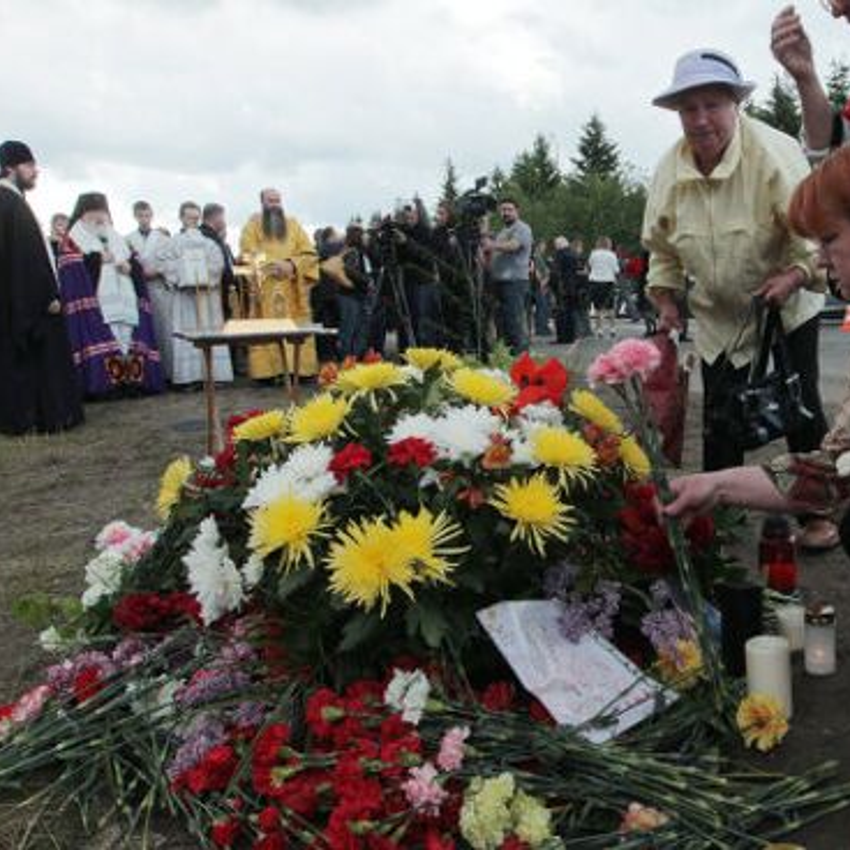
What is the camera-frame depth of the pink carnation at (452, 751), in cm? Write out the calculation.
Edges: (457, 725), (447, 771)
Real span across the view ≈ 8.6 cm
Span in pixels = √((457 - 447)² + (771 - 725)²) = 47 px
Focal length ≈ 1030 px
Depth = focal length · real span / span in pixels = 1030 · 8.6 / 47 = 188.5 cm
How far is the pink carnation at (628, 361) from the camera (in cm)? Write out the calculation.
Edges: (588, 367), (661, 357)
Real span across the view ≈ 17.1 cm
Span in pixels = √((661 - 588)² + (367 - 357)²) = 74 px
Depth = focal length · real span / span in pixels = 1030 · 17.1 / 74 = 238.0 cm
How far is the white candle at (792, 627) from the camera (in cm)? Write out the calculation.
Edges: (790, 602), (791, 650)
Real span across the view ≈ 12.4 cm
Span in pixels = √((791 - 790)² + (650 - 602)²) = 48 px
Depth = focal length · real span / span in pixels = 1030 · 12.4 / 48 = 266.1 cm
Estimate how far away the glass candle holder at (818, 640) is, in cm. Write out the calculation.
Edges: (820, 604), (820, 677)
Real span across the view ≈ 18.4 cm
Span in pixels = 677 - 604 = 73 px
Depth = focal length · real span / span in pixels = 1030 · 18.4 / 73 = 259.6 cm
